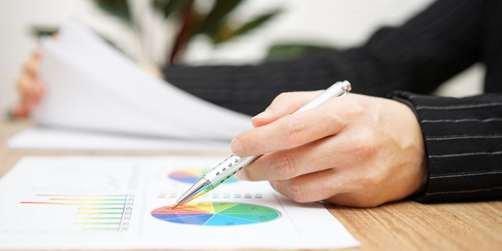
**The silver ballpoint pen at 245,161 is how far from the camera?
[A] 16 inches
[B] 137 inches
[C] 33 inches
[D] 68 inches**
A

**I need the length of the silver ballpoint pen at 245,161.
[A] 3 inches
[B] 2 inches
[C] 5 inches**
C

